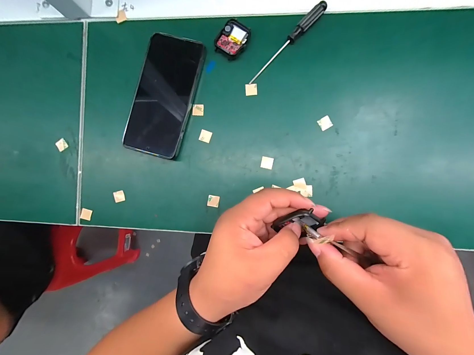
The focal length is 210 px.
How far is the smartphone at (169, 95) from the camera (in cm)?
28.1
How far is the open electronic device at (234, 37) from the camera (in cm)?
27.5
